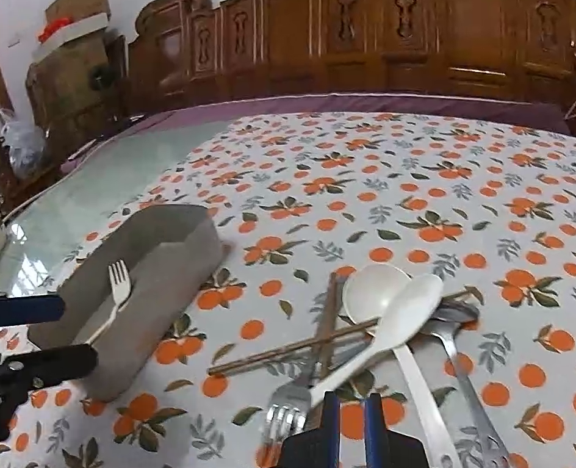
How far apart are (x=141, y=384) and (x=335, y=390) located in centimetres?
16.4

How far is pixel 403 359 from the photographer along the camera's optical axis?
0.222 metres

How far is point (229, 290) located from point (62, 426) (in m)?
0.206

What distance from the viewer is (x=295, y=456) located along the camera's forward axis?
0.081 m

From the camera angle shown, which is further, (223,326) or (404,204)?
(404,204)

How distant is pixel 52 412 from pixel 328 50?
1410 millimetres

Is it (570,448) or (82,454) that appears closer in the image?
(570,448)

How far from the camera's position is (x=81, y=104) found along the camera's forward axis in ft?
5.820

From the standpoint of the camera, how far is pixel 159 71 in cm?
182.1

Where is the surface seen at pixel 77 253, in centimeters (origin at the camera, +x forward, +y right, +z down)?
(51.1, -32.2, 1.3)

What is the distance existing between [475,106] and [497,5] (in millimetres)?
411

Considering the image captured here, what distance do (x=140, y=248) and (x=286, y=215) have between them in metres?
0.181

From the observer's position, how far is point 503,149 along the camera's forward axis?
496 millimetres

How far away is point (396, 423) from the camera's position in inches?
8.09

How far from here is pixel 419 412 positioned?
0.612ft

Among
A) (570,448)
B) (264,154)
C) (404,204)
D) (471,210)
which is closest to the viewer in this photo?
(570,448)

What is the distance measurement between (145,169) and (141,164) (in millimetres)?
45

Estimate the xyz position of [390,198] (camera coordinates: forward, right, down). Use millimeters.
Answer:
(424, 116, -44)

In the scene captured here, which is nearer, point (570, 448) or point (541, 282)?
point (570, 448)

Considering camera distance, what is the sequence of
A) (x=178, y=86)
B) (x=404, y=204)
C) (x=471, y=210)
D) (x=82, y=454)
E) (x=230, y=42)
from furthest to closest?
(x=178, y=86), (x=230, y=42), (x=404, y=204), (x=471, y=210), (x=82, y=454)

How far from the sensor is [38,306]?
0.698ft

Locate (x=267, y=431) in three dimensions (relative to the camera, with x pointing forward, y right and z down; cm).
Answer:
(21.8, -1.7, 12.5)

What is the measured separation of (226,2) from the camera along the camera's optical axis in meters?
1.476
